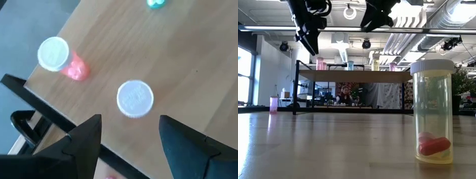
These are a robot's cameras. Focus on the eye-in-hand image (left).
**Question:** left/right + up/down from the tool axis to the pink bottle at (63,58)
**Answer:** left: 5.3 centimeters and up: 3.7 centimeters

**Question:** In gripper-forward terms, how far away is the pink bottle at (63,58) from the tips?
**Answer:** about 3.4 centimeters

